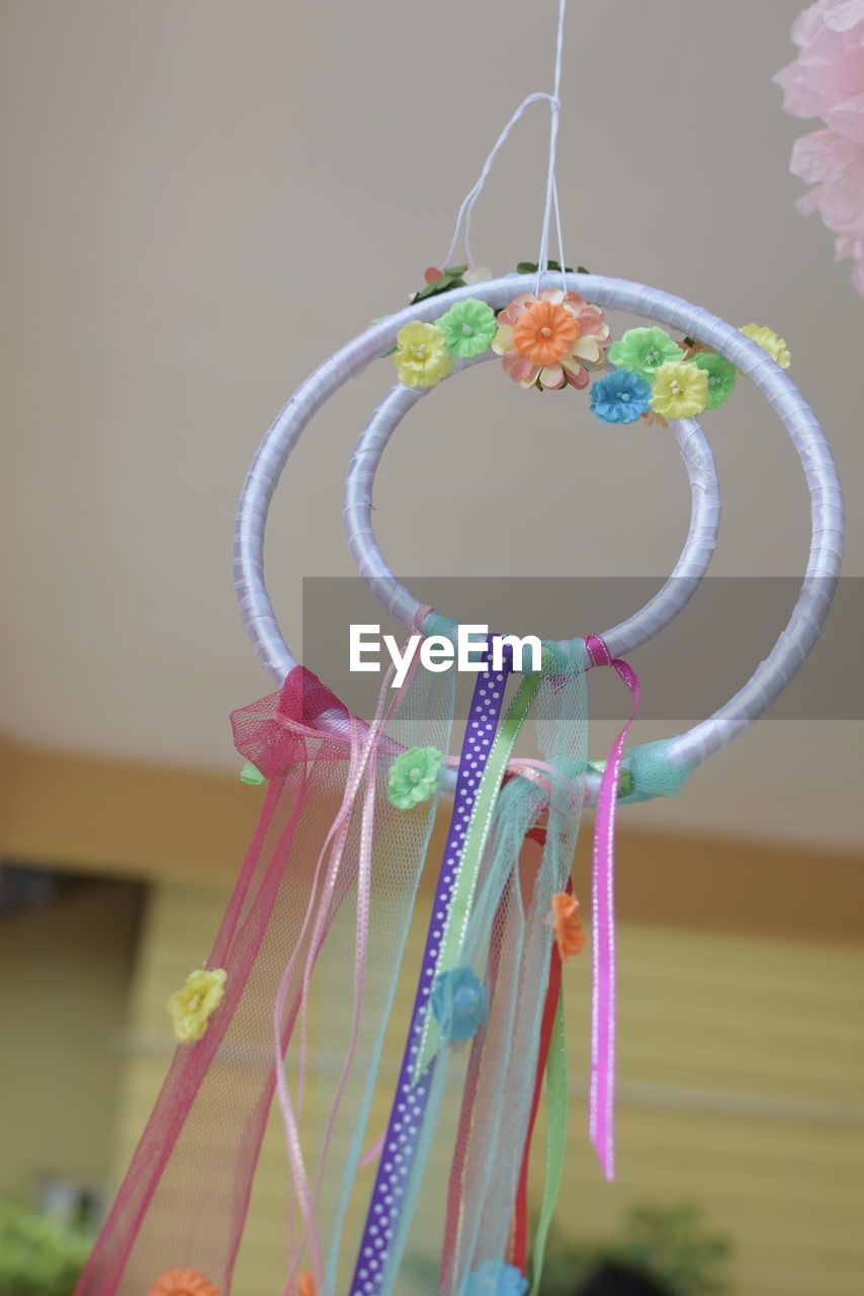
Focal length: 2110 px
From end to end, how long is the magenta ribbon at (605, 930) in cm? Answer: 20.4 cm
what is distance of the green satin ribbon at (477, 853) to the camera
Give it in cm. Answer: 82.9 cm
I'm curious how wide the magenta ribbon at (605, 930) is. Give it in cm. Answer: 0.7 cm
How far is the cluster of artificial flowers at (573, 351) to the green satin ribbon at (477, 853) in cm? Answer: 21.1 cm
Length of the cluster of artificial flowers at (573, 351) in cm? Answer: 15.8 cm
